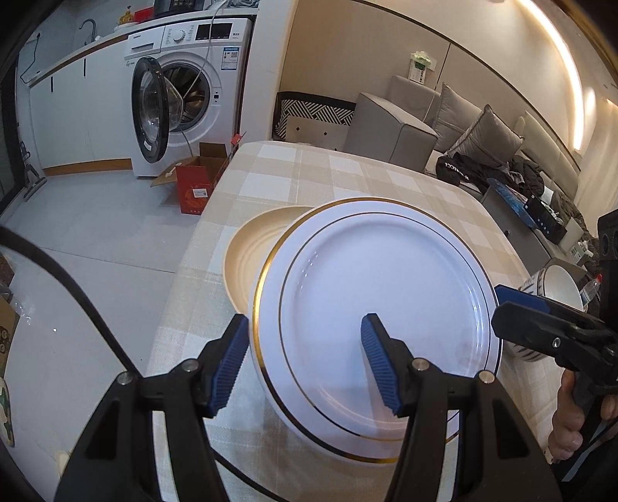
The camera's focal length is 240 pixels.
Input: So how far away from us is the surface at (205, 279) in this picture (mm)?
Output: It's about 227 mm away.
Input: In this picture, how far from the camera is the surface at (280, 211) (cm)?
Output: 28.5 cm or so.
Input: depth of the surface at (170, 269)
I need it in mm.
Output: Estimated at 743 mm.
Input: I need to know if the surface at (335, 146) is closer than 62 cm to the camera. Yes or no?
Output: no
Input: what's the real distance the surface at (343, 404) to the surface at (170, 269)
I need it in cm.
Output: The distance is about 81.3 cm.
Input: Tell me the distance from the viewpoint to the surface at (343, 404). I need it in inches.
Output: Looks like 4.1 in.
